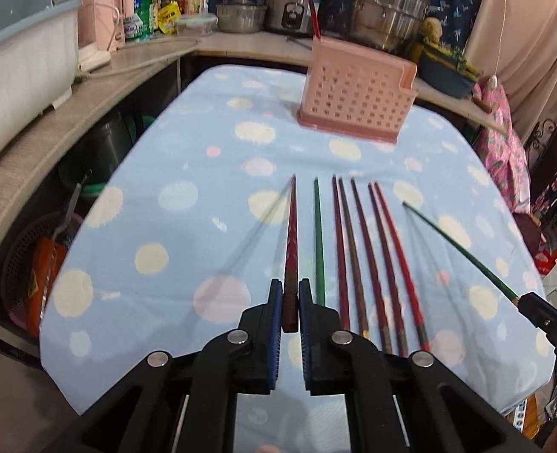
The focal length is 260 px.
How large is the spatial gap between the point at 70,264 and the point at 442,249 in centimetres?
42.8

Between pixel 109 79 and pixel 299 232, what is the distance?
1.466 feet

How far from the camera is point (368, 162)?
0.367m

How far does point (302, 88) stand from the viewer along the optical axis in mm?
509

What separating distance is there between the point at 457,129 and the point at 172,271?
1031 mm

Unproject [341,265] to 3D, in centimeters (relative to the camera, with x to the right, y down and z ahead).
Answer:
(6.2, 3.9, 25.1)

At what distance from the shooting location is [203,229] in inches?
10.03

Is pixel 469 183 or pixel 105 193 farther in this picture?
pixel 469 183

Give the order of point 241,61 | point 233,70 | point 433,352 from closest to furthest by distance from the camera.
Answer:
point 433,352 → point 233,70 → point 241,61

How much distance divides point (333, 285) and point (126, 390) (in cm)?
21.0

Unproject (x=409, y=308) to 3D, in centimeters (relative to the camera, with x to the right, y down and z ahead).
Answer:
(13.1, 8.4, 23.1)

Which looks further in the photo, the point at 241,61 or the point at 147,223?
the point at 241,61

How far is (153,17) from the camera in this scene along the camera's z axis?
586 millimetres

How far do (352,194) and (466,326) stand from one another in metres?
0.215

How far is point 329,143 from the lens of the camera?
38.2 cm

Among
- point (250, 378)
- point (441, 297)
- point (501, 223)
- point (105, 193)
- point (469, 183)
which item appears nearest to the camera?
point (250, 378)

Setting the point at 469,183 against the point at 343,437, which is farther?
the point at 469,183

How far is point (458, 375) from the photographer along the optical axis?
0.607ft

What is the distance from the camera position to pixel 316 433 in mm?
153

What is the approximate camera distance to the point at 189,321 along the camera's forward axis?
0.648 ft

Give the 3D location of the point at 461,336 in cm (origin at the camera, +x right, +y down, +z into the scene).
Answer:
(19.5, 12.1, 21.3)

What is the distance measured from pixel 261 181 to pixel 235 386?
0.863ft

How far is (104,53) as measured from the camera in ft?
1.325
